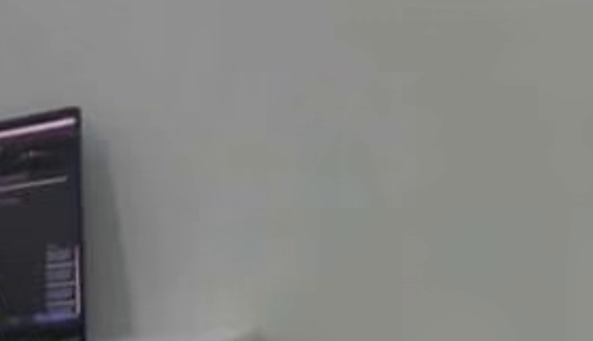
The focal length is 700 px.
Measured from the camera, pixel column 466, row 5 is 65.6 cm away.
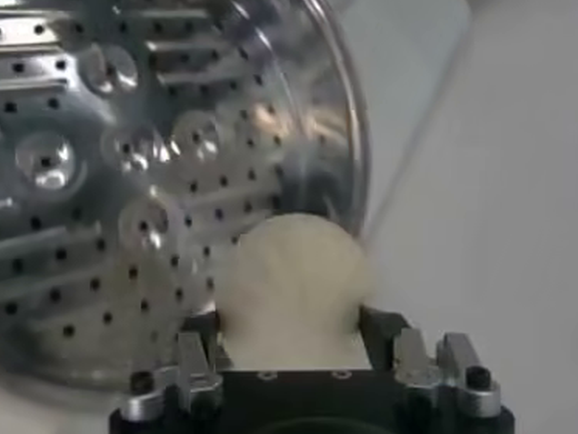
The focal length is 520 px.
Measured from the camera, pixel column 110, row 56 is 33.0 cm away.
